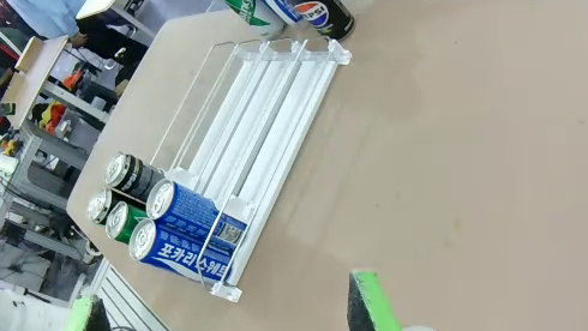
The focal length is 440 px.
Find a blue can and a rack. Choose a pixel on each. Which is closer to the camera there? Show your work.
Blue can: at (159, 247), depth: about 49.2 cm
Rack: at (231, 143), depth: about 69.2 cm
Comparison: 49.2 < 69.2
Closer to the camera: blue can
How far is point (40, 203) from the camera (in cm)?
265.2
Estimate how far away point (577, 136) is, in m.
0.346
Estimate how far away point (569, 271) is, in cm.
30.9
